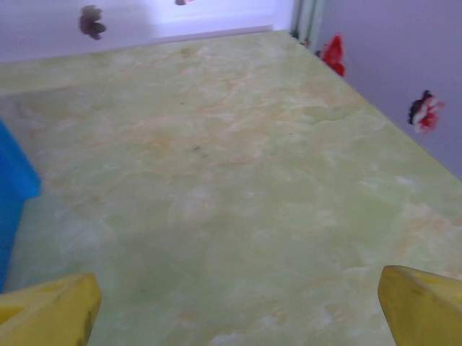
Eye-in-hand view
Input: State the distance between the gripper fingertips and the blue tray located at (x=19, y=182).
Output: 17.2cm.
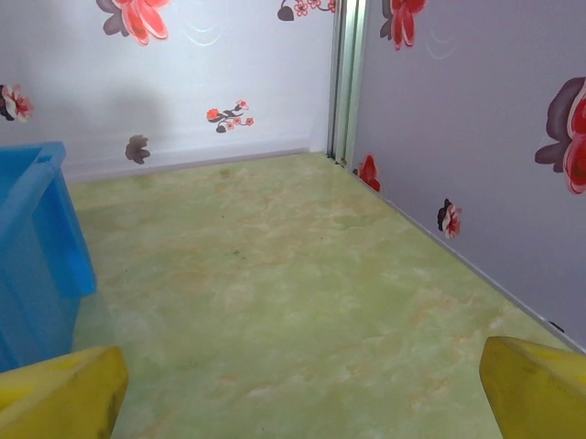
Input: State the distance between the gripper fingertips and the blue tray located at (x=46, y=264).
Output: 18.9cm.
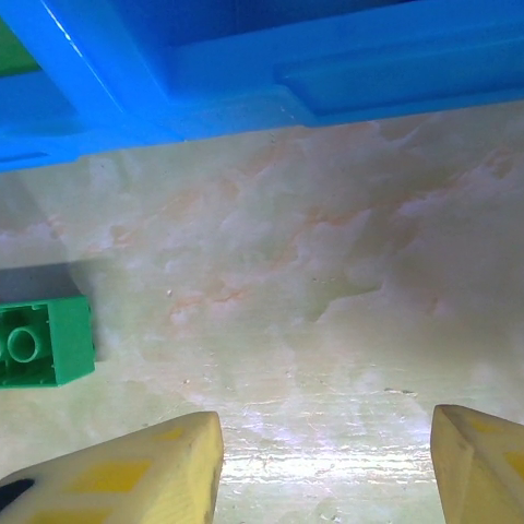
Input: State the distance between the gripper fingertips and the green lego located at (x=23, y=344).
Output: 13.1cm.
